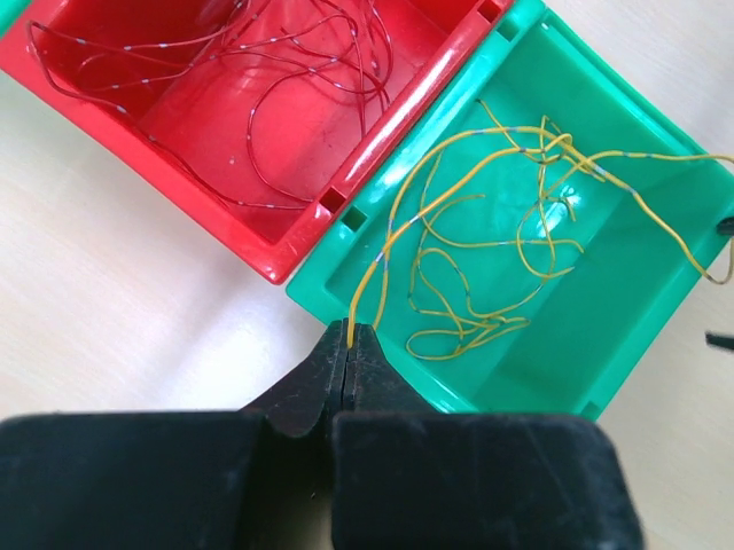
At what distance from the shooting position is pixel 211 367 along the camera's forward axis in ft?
0.73

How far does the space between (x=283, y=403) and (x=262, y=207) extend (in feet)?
0.52

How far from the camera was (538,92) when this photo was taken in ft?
0.76

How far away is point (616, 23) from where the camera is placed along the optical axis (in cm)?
24.3

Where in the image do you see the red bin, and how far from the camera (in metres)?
(379, 139), 0.154 metres

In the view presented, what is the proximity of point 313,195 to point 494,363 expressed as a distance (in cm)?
12.8

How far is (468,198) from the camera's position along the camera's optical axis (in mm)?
232

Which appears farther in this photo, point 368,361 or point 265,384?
point 265,384

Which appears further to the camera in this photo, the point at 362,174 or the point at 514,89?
the point at 514,89

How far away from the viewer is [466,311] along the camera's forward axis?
23.3 cm

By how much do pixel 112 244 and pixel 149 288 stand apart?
0.090 ft

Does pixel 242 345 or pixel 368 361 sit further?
pixel 242 345

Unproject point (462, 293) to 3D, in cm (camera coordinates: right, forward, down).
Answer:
(4.8, 23.3, 0.6)

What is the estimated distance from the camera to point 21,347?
213 millimetres

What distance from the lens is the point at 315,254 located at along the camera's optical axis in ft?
0.52

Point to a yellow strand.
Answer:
[396, 218]

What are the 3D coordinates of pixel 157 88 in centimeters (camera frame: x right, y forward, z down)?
(-9.9, 20.7, -9.0)

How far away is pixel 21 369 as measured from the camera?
0.21 meters

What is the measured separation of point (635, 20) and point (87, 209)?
0.30m
